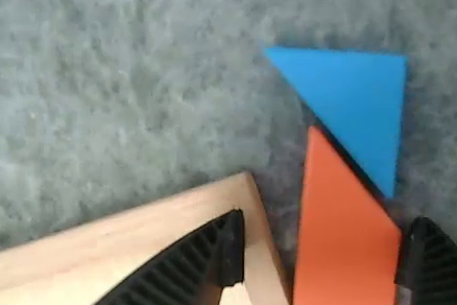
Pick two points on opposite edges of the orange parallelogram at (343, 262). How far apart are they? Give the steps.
True size ~ 2.5 cm
Endpoints: (297, 258), (396, 267)
Apparent size = sqrt((396 - 297)**2 + (267 - 258)**2) = 99 px
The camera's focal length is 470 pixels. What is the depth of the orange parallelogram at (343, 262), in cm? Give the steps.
Depth = focal length * true size / apparent size = 470 * 2.5 / 99 = 11.9 cm
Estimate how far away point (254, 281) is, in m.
0.128
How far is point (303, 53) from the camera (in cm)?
11.3
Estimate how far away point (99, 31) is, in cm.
12.8
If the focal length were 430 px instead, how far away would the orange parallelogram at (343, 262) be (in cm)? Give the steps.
Depth = focal length * true size / apparent size = 430 * 2.5 / 99 = 10.9 cm
